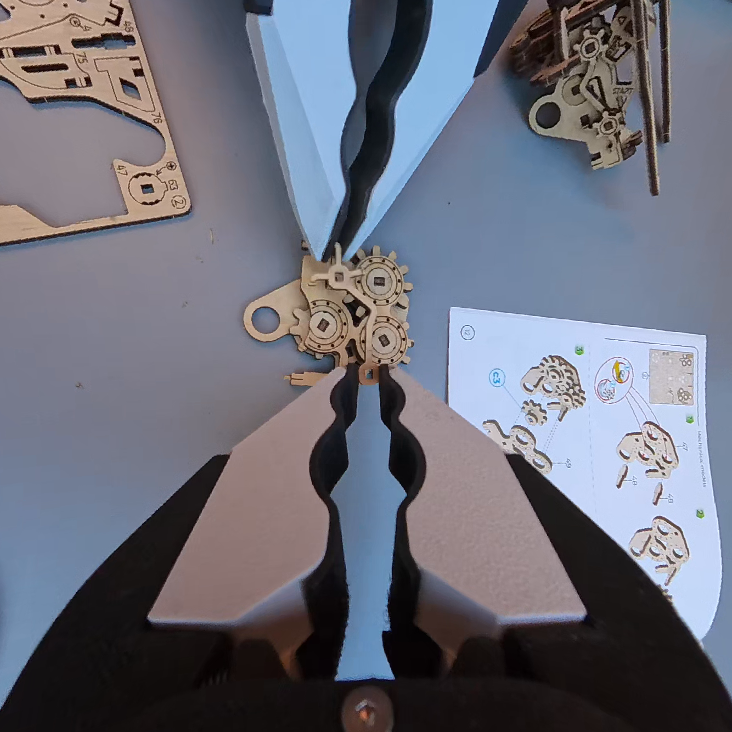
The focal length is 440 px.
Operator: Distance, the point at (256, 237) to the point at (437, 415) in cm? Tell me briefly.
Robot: The point at (437, 415) lies at a distance from the point at (256, 237) of about 10.6 centimetres.
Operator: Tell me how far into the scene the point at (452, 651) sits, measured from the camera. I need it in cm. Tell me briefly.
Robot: The estimated depth of the point at (452, 651) from the camera is 6.9 centimetres.
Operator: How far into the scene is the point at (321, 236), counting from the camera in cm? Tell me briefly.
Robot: From the lens, the point at (321, 236) is about 14.6 centimetres away.
